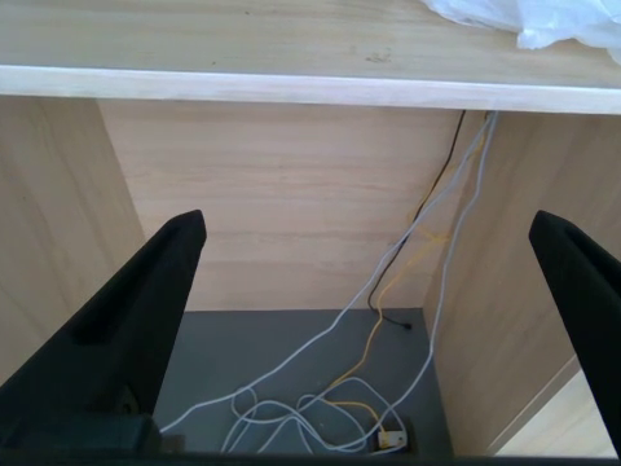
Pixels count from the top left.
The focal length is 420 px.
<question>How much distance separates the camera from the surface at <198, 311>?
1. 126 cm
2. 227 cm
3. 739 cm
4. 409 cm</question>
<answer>1</answer>
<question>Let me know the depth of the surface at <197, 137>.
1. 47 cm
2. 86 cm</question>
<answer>2</answer>
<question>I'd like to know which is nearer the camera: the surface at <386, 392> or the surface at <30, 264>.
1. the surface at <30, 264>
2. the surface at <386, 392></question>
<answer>1</answer>
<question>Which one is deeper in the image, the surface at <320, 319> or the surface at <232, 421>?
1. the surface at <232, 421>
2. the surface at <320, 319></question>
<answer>2</answer>
